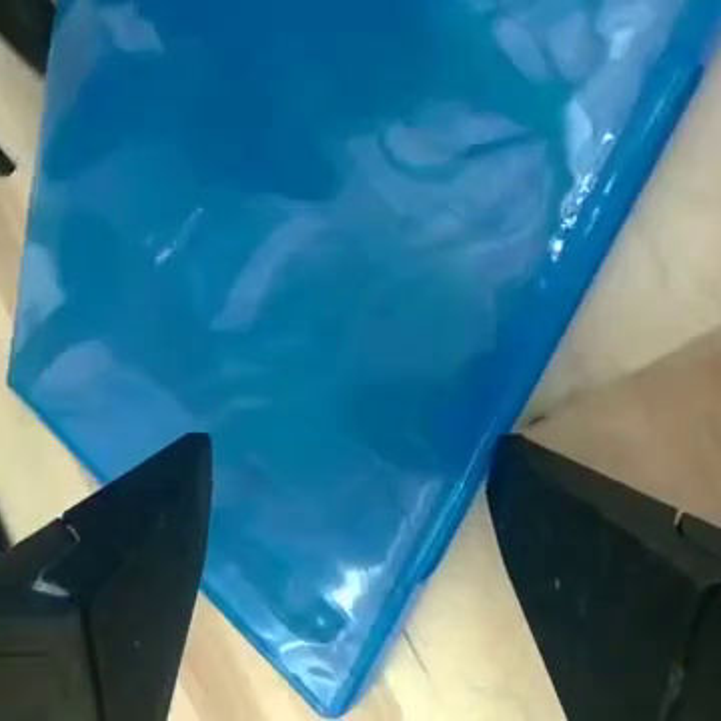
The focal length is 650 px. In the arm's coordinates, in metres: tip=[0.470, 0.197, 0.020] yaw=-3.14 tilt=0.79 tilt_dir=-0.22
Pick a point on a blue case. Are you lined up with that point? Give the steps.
Blue case: at (341, 171)
Where the gripper would land if lowered straight down: (417, 450)
Gap right in the picture ≈ -0.018 m
Gap up in the picture ≈ 0.051 m
Picture right, in the arm's axes = (cos(yaw), sin(yaw)) = (cos(-3.14), sin(-3.14)) = (-1.000, -0.002)
Picture up, in the arm's axes = (-sin(yaw), cos(yaw)) = (0.002, -1.000)
Move = gap right × picture right + gap up × picture up = -0.018 × (-1.000, -0.002) + 0.051 × (0.002, -1.000) = (0.018, -0.051) m
Target = tip + move = (0.470, 0.197) + (0.018, -0.051) = (0.488, 0.146) m
Distance to move = √(0.018² + (-0.051)²) = 0.054 m
Lined up (within 0.02 m)? 0.054 ≥ 0.02, so no
